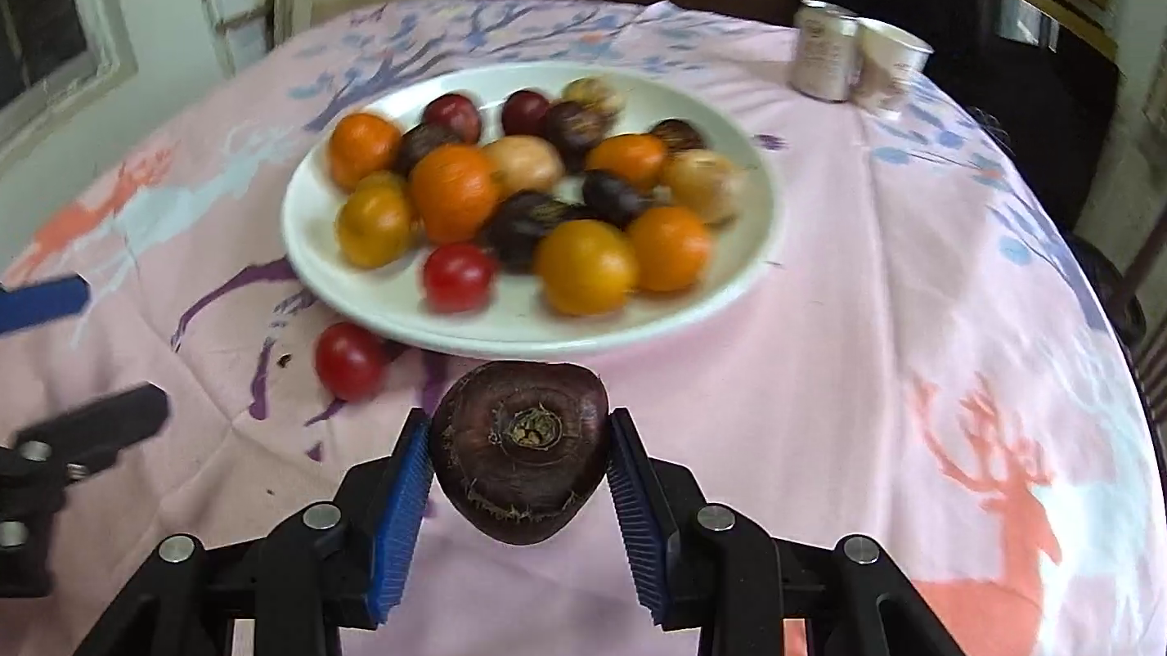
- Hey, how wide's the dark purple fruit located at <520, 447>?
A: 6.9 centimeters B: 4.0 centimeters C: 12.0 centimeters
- B
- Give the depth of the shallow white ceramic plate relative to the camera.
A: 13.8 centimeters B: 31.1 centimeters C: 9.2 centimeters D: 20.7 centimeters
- D
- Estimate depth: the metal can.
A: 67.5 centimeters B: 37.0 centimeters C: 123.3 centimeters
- B
